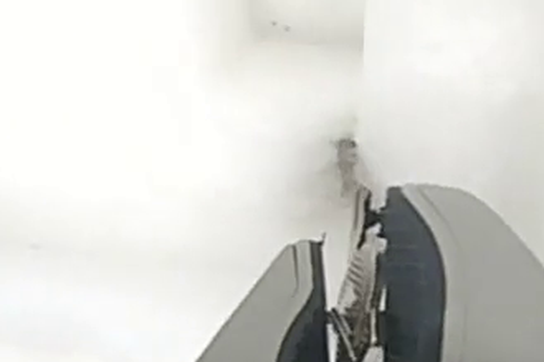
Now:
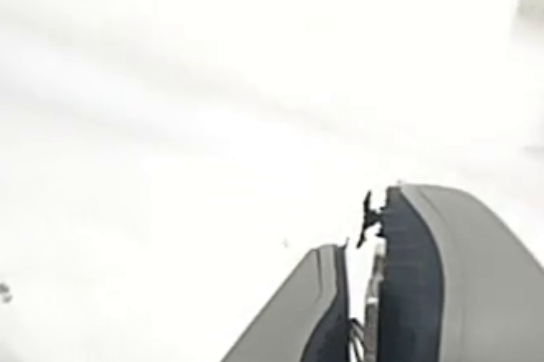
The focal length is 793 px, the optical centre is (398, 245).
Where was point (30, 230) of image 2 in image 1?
out of view
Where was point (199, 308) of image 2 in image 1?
out of view
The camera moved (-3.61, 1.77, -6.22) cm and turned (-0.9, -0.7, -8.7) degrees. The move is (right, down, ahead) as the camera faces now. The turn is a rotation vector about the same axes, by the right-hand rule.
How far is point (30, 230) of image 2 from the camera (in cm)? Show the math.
Match in image 1: out of view, so can't triangulate
Estimated depth ~ 30.3 cm
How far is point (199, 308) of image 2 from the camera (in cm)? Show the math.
Match in image 1: out of view, so can't triangulate
Estimated depth ~ 30.2 cm
